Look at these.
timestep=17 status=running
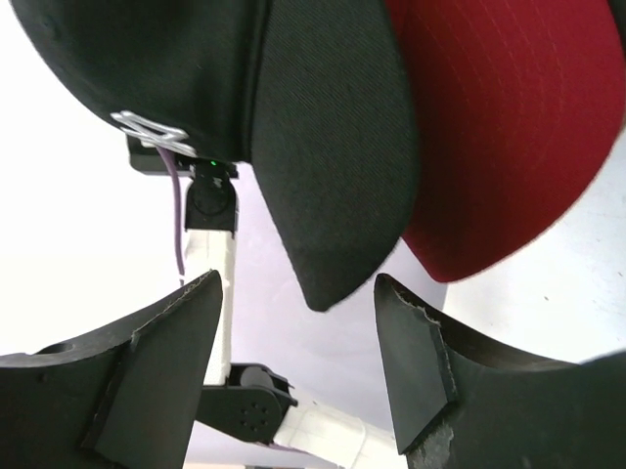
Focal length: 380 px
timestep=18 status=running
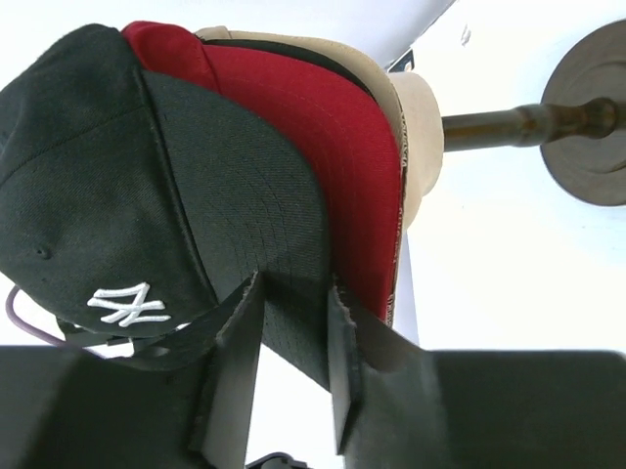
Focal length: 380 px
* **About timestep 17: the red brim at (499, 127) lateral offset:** right: 0.065 meters
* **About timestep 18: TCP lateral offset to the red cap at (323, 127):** right: 0.010 meters
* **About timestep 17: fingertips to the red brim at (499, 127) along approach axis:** 0.023 meters
